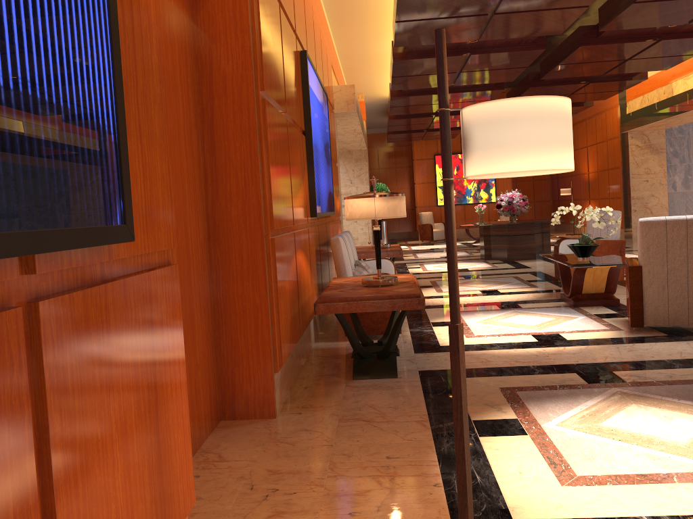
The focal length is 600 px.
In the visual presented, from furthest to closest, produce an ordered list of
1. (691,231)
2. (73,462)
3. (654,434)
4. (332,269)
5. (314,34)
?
(332,269)
(314,34)
(691,231)
(654,434)
(73,462)

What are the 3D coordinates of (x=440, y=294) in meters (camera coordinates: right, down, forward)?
(1.23, 0.77, 7.88)

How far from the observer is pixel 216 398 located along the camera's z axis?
11.2ft

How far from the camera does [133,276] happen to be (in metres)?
1.51

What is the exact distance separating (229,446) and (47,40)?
2.46 meters

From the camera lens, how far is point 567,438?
2.92 metres

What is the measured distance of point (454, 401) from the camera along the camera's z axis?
1703mm

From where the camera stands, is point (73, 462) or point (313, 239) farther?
point (313, 239)

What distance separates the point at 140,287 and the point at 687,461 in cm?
241

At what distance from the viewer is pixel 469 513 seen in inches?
67.1

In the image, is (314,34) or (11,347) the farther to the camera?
(314,34)

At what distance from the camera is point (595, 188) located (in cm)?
1766

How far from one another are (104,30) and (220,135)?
2.10 metres

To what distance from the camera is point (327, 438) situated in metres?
3.11

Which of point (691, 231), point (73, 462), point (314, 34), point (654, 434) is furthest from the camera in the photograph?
point (314, 34)

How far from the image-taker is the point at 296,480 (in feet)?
8.66

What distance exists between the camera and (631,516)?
2.18 m

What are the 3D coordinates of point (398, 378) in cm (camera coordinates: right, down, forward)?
(35, 98, 411)

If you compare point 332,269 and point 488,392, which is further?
point 332,269

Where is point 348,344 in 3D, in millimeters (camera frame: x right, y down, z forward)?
(15, 956, 5233)

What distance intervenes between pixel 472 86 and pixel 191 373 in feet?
31.4

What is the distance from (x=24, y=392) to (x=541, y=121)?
130 centimetres

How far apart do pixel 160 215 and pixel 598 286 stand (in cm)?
571
